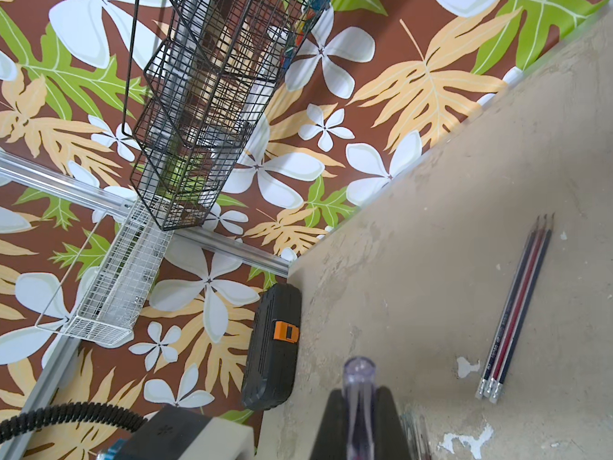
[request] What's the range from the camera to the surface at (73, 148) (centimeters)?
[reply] The depth is 71 cm.
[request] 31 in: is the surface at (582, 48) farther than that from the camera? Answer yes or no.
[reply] no
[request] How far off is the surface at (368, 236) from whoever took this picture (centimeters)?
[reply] Roughly 59 cm from the viewpoint.
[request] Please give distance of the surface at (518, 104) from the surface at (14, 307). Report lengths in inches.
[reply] Just about 37 in.
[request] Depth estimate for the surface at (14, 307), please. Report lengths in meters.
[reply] 0.68 m from the camera.
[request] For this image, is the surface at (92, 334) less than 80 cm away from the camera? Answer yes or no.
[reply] yes
